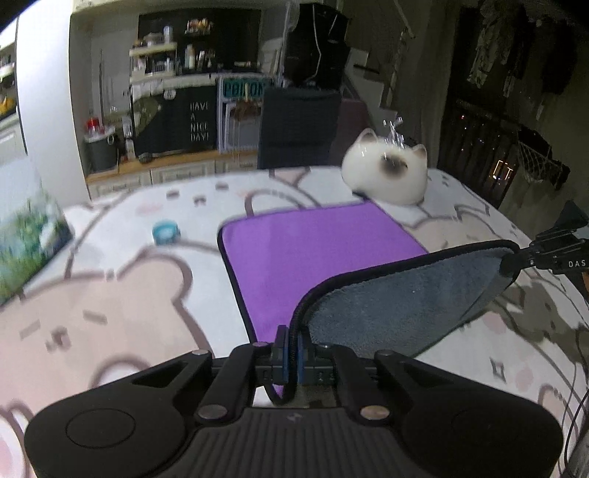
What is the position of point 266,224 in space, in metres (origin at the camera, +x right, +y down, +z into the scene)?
(-0.039, -0.063, 0.390)

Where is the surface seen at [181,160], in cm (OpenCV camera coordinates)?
(-81.3, -78.8, 176.9)

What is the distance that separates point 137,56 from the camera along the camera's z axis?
119.2 cm

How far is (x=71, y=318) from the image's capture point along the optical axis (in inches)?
9.18

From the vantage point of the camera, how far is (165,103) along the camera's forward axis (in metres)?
1.487

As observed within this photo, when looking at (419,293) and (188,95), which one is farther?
(188,95)

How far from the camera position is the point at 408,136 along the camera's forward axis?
9.178 ft

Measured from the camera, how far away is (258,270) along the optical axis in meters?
0.321

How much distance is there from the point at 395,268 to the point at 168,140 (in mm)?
2014

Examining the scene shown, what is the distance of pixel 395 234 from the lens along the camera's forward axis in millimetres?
415

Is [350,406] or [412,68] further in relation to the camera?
[412,68]

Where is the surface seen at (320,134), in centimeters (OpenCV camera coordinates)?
(12.5, -62.3, 116.6)

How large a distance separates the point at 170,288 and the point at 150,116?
1.830 m

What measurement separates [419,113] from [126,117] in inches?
117.30

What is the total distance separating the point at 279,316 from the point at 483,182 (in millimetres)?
3036

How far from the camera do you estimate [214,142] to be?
1.833 m

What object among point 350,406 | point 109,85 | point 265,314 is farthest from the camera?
point 109,85

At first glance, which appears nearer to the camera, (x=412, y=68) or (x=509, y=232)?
(x=509, y=232)

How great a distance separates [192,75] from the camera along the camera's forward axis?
1.424m

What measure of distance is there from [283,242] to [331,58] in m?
1.909

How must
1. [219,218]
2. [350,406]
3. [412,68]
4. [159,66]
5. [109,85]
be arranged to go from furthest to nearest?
[412,68], [109,85], [159,66], [219,218], [350,406]

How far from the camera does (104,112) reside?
5.032ft

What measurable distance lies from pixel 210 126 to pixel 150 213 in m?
1.685
